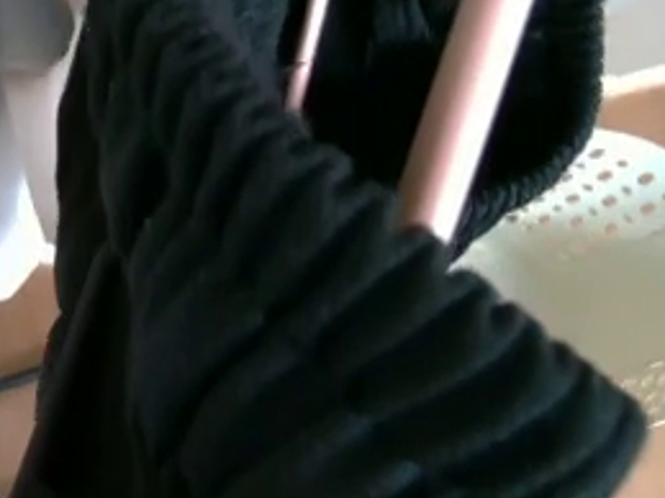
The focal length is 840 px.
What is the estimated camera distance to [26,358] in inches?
45.55

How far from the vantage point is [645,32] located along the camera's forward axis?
1.455 meters

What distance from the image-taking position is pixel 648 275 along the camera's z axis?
1.238 m

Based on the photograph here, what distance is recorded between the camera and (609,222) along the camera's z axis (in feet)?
4.187

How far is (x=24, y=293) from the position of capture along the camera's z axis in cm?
119.7

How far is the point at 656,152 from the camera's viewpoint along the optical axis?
117.1 centimetres
